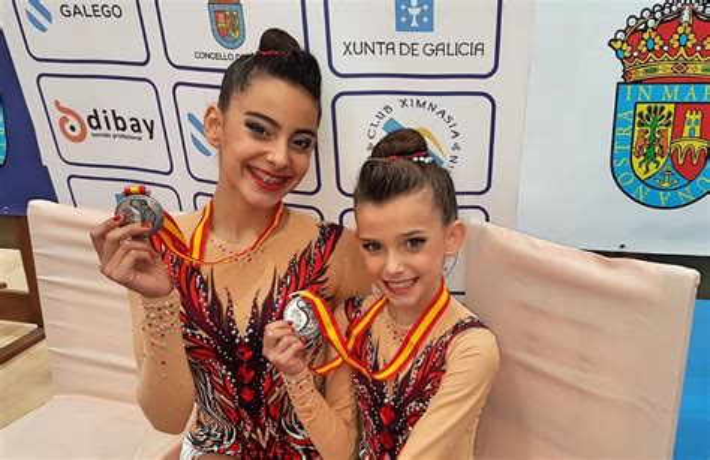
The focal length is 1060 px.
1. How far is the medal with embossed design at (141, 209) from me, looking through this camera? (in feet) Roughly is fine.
From the viewpoint of this photo, the medal with embossed design at (141, 209) is 5 feet away.
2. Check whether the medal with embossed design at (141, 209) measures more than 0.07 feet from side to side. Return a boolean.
true
